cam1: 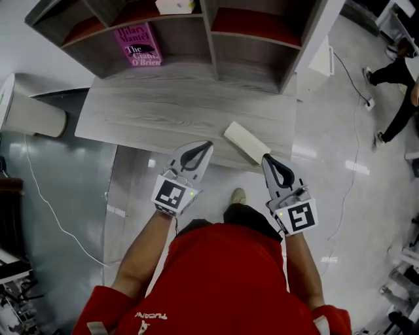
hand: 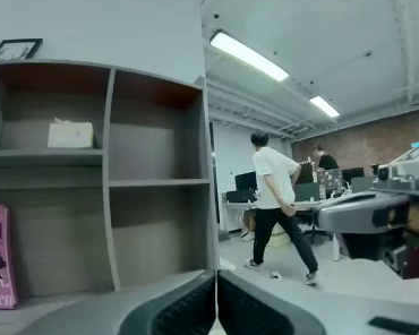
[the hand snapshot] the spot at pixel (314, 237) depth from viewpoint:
271.0 cm.
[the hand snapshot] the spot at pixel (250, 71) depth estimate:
251.8 cm.
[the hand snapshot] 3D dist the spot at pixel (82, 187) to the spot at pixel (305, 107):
425.7 cm.
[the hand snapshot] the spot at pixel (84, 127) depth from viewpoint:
29.7 cm.
